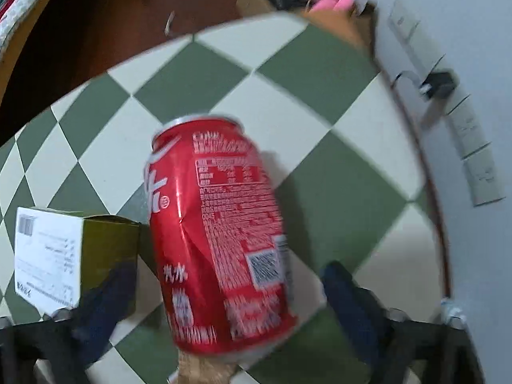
nearer the camera, the brown paper scrap or the red can:
red can
width of the red can (cm):
6.2
nearer item, the checked table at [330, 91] vs the green-and-white box:
green-and-white box
